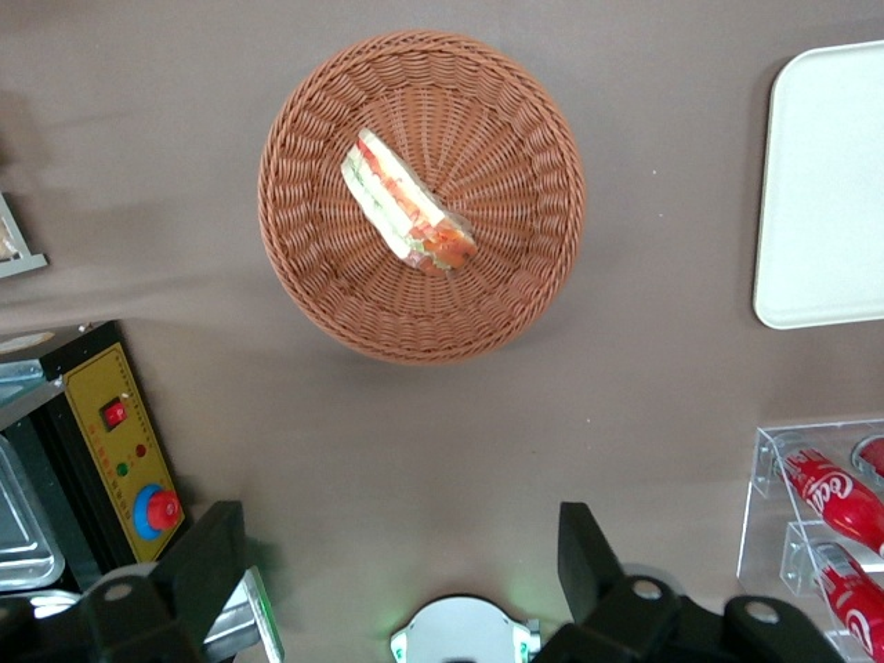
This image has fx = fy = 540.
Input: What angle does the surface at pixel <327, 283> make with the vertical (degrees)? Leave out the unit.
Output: 34
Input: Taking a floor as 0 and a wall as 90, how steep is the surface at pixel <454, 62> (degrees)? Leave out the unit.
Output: 61
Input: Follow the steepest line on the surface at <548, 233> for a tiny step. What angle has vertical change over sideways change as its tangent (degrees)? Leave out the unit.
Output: 60
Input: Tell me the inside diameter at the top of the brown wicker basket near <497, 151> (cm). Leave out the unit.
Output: 27.3
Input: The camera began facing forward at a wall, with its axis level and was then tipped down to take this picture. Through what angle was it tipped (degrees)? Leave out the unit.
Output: 71
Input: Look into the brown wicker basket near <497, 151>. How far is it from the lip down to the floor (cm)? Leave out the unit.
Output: 4.4
